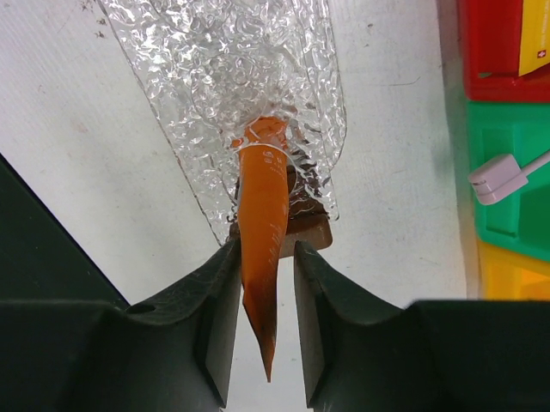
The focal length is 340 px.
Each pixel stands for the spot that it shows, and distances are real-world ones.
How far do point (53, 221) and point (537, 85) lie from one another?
0.35 m

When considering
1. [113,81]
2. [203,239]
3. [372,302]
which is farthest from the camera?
[203,239]

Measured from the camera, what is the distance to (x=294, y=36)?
0.470 feet

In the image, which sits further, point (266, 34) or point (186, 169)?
point (186, 169)

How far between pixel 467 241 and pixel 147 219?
11.26 inches

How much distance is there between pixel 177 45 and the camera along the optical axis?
0.14 m

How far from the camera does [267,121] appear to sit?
160 mm

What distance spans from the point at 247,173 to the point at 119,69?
13.6 cm

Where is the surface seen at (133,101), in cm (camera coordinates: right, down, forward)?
(-9.5, -7.0, 22.8)

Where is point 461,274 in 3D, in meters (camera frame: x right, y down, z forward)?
(0.186, 0.069, 0.332)

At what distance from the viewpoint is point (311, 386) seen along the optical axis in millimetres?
87

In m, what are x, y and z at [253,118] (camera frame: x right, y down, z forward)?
(-0.009, -0.041, 0.160)

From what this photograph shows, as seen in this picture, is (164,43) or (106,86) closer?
(164,43)

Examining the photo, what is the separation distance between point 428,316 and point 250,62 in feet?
0.45

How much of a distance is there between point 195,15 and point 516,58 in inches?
6.46

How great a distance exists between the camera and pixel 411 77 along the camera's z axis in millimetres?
224

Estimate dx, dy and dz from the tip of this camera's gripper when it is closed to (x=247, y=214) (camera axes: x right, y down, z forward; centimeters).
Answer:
(-0.7, -1.5, -1.8)

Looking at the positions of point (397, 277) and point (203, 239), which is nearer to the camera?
point (203, 239)

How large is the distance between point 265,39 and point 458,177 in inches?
7.99

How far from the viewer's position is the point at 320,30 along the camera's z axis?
206 mm

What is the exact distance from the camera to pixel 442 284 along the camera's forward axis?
1.115ft

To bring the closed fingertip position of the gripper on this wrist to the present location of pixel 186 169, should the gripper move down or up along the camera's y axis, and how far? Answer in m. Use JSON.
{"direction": "up", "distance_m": 0.037}

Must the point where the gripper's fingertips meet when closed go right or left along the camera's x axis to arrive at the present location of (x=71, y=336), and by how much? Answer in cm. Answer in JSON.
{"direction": "left", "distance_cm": 1.6}

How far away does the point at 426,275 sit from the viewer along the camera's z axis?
331 mm

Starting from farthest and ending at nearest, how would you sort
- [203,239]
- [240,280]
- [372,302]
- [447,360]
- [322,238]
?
[203,239], [322,238], [240,280], [372,302], [447,360]

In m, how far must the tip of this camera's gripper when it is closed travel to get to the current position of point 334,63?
0.14

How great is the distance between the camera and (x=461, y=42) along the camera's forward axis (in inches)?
7.67
